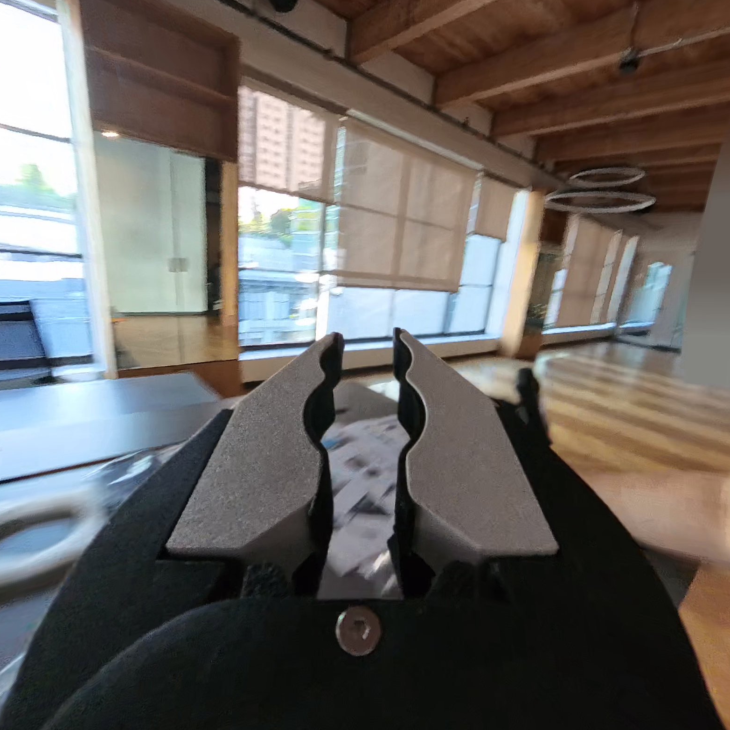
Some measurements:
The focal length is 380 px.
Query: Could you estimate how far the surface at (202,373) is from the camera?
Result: 122.9 in
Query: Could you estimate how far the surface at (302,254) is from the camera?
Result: 162.5 in
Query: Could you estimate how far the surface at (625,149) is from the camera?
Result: 191.5 in
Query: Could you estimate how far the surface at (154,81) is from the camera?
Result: 101.9 in
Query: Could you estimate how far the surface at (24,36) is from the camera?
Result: 97.4 in
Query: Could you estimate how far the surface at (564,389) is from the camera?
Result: 193.4 in
